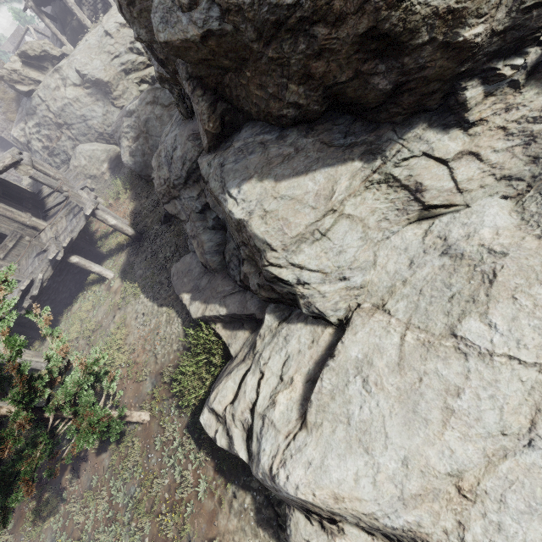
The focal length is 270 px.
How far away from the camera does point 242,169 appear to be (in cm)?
497

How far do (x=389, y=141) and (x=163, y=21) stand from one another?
4.00 metres

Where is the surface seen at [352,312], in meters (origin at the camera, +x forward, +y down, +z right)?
(4.30, 0.66, 1.30)

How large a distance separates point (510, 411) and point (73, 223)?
14051 mm

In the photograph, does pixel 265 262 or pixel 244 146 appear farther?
pixel 244 146

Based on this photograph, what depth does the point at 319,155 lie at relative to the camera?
462 centimetres

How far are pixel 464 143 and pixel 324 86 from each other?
2.26m

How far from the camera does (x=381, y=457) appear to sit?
3.32 m

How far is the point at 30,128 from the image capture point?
19953mm

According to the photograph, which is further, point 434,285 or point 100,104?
point 100,104

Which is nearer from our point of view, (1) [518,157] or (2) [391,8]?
(2) [391,8]

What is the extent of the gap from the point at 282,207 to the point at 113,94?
20271 millimetres

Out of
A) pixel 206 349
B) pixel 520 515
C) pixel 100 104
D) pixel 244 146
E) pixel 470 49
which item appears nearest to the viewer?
pixel 520 515

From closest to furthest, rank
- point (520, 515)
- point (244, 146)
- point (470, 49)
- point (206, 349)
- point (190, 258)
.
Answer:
1. point (520, 515)
2. point (470, 49)
3. point (244, 146)
4. point (206, 349)
5. point (190, 258)

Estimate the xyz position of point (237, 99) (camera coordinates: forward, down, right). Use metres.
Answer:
(5.07, -3.21, -0.63)

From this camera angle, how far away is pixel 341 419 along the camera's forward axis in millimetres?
3621

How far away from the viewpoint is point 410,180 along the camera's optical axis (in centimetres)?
433

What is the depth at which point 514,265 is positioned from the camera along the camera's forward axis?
3.38 m

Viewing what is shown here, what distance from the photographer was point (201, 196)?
770 centimetres

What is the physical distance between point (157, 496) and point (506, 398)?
7465mm

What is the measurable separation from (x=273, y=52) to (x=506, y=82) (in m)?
3.27

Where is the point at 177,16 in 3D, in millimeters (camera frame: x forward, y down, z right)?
(4039, -3793, -1395)

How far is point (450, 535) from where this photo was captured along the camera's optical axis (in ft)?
9.86
